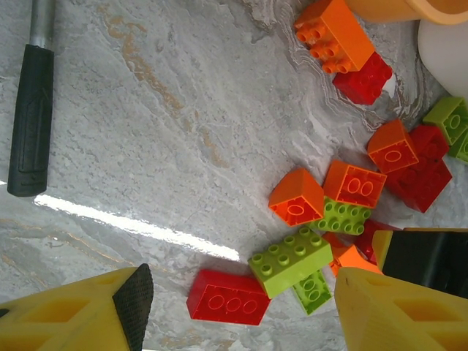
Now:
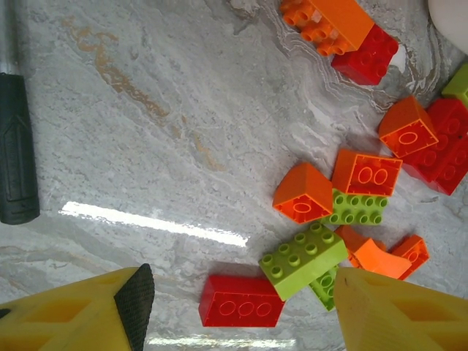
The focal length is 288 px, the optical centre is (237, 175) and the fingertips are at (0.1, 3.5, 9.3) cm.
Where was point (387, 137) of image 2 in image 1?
[375, 153]
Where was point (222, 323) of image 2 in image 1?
[210, 317]
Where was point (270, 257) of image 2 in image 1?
[260, 256]
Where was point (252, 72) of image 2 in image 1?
[263, 79]
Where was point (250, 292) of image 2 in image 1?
[239, 288]
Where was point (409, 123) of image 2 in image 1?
[395, 142]
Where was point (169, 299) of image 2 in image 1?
[158, 290]
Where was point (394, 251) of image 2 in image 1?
[371, 260]
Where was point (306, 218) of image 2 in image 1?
[298, 220]
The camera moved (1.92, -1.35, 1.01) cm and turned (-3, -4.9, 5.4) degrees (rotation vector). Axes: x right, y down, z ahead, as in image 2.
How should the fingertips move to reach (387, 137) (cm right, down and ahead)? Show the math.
Match in image 1: (375, 153)
Lens distortion: small
Corrected for the turn = (375, 153) rotated by (3, 4.9, -5.4) degrees = (404, 122)
Disparity in x = 404 - 387 = 17 px
Pixels from centre = 404 - 237 = 167 px
Depth = (focal length × move right - pixels from centre × move ahead) / disparity = (288 × 1.92 - 167 × 1.01) / 17 = (552.96 - 168.67) / 17 = 384.29 / 17 = 22.6 cm
Right of the camera ≈ 11.9 cm
Down from the camera ≈ -3.1 cm
From the fingertips = (right, down, depth) - fingertips = (11.9, -3.1, 22.6) - (0.1, 3.5, 9.3) = (11.8, -6.6, 13.3) cm
Between the fingers? no
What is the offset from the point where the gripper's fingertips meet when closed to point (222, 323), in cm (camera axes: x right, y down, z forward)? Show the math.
Match in image 1: (210, 317)
Lens distortion: small
Corrected for the turn = (210, 317) rotated by (3, 4.9, -5.4) degrees = (247, 299)
Disparity in x = 247 - 222 = 25 px
Pixels from centre = 247 - 237 = 10 px
Depth = (focal length × move right - pixels from centre × move ahead) / disparity = (288 × 1.92 - 10 × 1.01) / 25 = (552.96 - 10.1) / 25 = 542.86 / 25 = 21.7 cm
Right of the camera = (x - centre x) × depth / focal length = (222 - 237) × 21.7 / 288 = -1.1 cm
Down from the camera = (y - centre y) × depth / focal length = (323 - 175) × 21.7 / 288 = 11.2 cm
From the fingertips = (right, down, depth) - fingertips = (-1.1, 11.2, 21.7) - (0.1, 3.5, 9.3) = (-1.2, 7.7, 12.4) cm
Between the fingers? no
